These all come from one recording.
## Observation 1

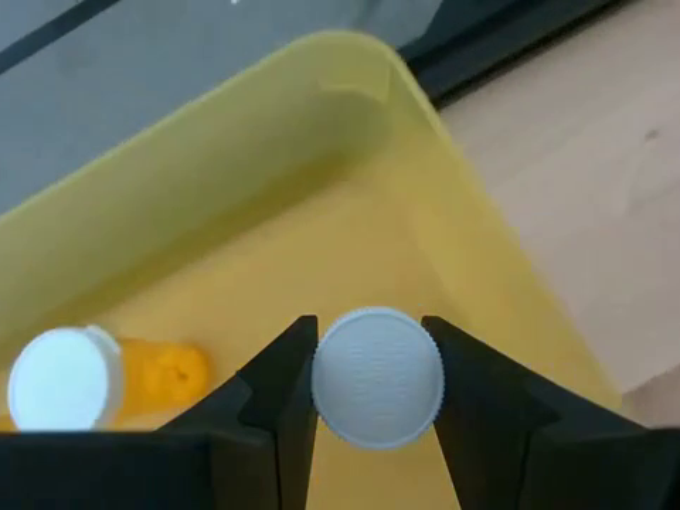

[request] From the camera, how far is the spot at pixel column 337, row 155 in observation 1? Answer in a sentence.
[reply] In camera coordinates, the spot at pixel column 337, row 155 in observation 1 has a depth of 5.9 inches.
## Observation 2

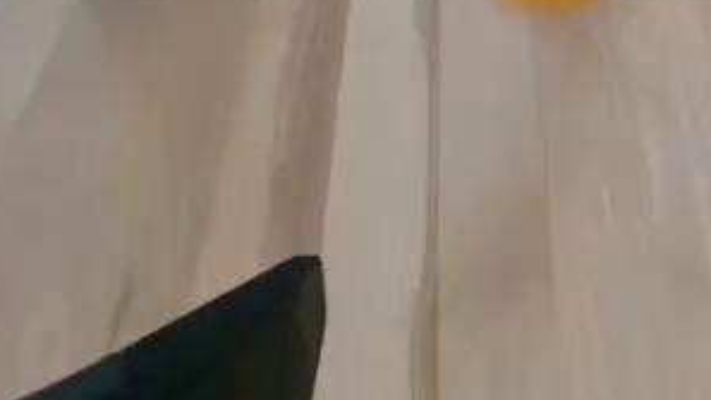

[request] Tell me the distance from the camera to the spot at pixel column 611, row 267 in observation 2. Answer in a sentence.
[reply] Looking through the camera, the spot at pixel column 611, row 267 in observation 2 is about 12.0 inches away.
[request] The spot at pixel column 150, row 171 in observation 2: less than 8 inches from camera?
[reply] Nope
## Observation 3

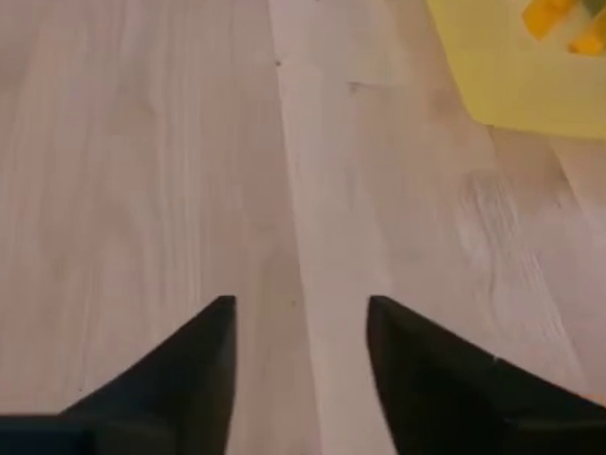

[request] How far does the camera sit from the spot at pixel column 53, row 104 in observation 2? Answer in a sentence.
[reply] The image puts the spot at pixel column 53, row 104 in observation 2 at a depth of 14.6 inches.
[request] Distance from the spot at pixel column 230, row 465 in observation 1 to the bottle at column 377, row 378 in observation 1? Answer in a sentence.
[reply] Between the bottle at column 377, row 378 in observation 1 and the spot at pixel column 230, row 465 in observation 1, the distance is 1.9 inches.
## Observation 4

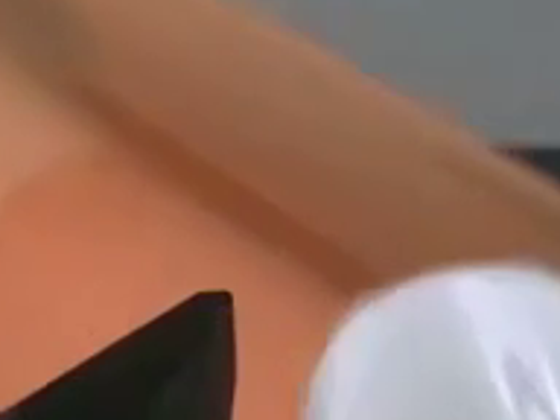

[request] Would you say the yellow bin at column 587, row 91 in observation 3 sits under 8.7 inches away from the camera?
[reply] Nope
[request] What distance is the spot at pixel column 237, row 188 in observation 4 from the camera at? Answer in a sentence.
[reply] The spot at pixel column 237, row 188 in observation 4 appears at a camera distance of 7.7 inches.
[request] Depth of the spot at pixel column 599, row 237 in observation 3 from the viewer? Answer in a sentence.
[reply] The distance from the camera to the spot at pixel column 599, row 237 in observation 3 comes out to 12.2 inches.
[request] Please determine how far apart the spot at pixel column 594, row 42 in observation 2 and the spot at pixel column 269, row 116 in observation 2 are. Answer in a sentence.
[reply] The Euclidean distance from the spot at pixel column 594, row 42 in observation 2 to the spot at pixel column 269, row 116 in observation 2 measures 6.6 inches.
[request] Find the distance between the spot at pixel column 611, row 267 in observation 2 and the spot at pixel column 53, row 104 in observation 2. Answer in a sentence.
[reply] The segment joining the spot at pixel column 611, row 267 in observation 2 and the spot at pixel column 53, row 104 in observation 2 has a length of 10.0 inches.
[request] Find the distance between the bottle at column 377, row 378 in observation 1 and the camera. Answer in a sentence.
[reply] The camera sees the bottle at column 377, row 378 in observation 1 at a depth of 3.5 inches.
